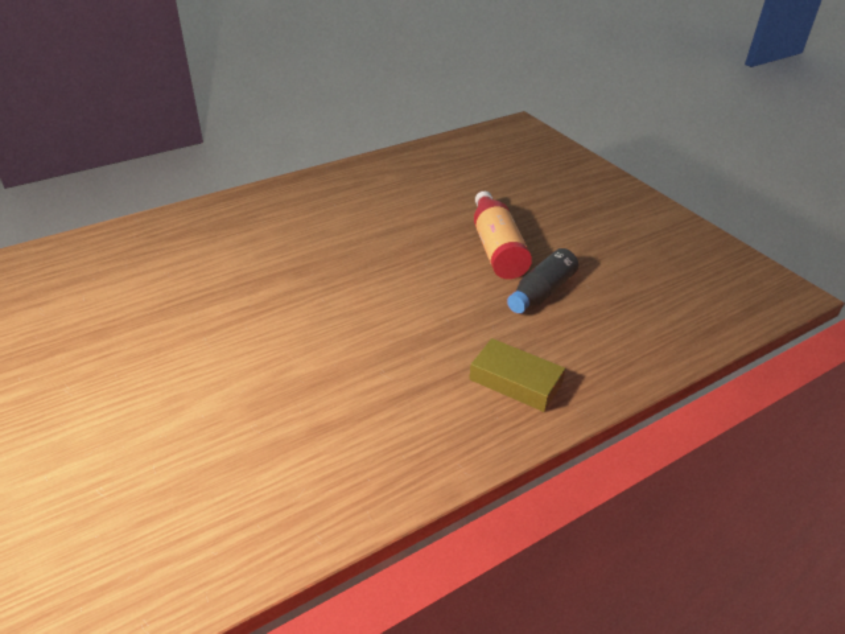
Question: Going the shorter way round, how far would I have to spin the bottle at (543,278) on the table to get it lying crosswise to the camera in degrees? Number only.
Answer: 51

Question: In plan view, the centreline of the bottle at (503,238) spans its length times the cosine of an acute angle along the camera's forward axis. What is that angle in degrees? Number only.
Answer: 11

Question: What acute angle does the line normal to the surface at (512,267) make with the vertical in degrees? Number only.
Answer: 90

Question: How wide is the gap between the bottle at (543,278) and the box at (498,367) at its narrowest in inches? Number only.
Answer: 4

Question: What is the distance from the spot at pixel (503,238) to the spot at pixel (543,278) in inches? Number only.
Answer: 4

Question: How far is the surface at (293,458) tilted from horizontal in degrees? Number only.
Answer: 0

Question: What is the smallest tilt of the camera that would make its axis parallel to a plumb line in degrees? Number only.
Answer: 50

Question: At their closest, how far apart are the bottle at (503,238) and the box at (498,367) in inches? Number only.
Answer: 7

